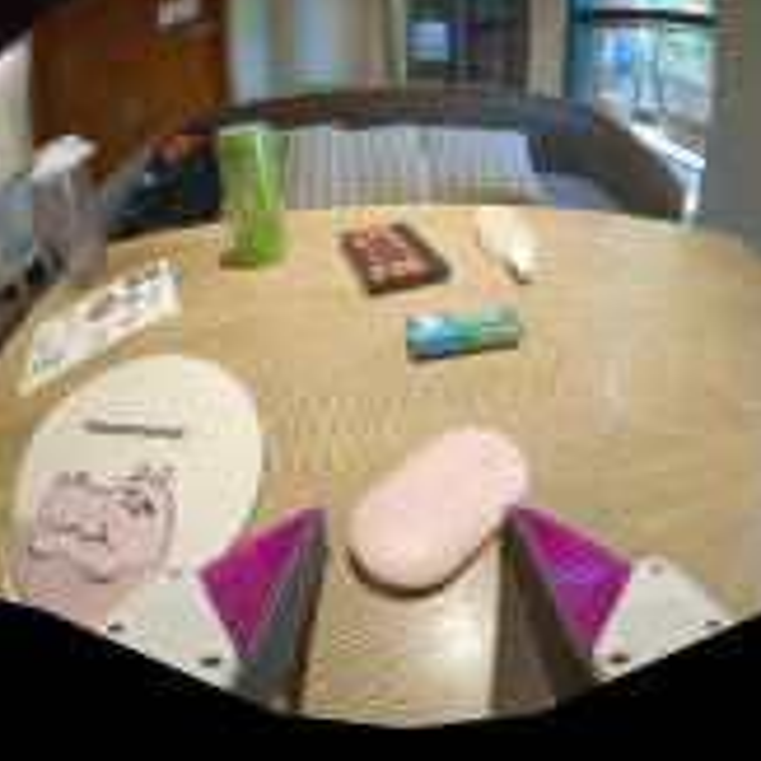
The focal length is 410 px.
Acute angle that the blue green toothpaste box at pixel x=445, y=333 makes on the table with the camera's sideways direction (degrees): 7 deg
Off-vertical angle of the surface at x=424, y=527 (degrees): 84 deg
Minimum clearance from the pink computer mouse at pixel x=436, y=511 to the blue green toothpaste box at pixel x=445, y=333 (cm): 9.0cm
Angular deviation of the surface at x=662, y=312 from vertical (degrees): 90 deg
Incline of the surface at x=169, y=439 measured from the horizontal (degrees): 0 deg
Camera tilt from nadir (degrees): 46 deg
